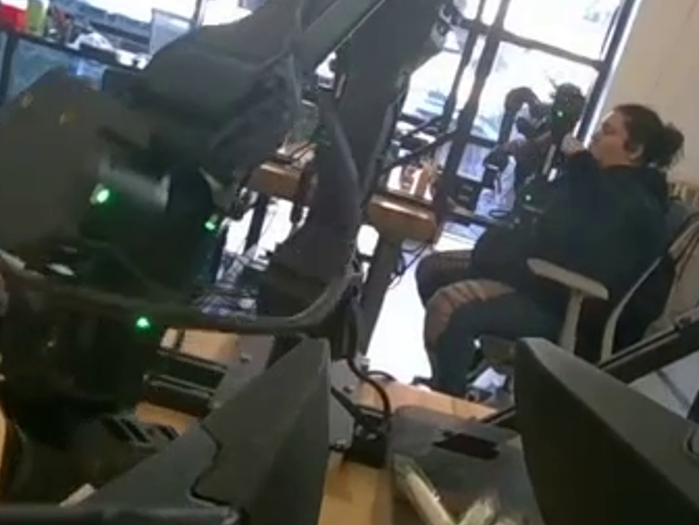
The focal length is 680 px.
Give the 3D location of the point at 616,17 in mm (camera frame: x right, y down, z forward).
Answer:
(1689, -1545, 4130)

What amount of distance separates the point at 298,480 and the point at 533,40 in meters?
4.560

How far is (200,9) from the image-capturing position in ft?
13.830

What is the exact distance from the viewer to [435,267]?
245.2 centimetres

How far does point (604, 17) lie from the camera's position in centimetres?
415.4

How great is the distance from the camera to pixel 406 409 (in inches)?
23.07

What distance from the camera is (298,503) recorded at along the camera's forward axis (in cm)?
7.9

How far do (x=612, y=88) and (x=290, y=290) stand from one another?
4.122 m

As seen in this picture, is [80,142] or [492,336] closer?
[80,142]

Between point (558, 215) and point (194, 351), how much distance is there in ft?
5.195

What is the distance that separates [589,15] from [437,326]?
9.814ft

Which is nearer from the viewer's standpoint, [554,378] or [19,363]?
[554,378]

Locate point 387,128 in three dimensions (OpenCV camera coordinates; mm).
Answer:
(32, -111, 554)

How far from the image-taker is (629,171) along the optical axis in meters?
2.026

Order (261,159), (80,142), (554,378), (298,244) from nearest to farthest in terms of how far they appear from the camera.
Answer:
(554,378)
(80,142)
(261,159)
(298,244)

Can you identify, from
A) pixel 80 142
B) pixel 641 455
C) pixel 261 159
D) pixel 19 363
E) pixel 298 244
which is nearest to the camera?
pixel 641 455

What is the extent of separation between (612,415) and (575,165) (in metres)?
2.106

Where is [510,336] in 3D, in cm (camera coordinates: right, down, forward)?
(49.9, 22.7, 207.6)

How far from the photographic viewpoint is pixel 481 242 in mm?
2260

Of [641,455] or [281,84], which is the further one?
[281,84]

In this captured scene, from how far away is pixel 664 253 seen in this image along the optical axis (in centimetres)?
203.0

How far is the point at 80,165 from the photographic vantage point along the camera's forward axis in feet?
0.879

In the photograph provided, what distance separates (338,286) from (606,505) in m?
0.469
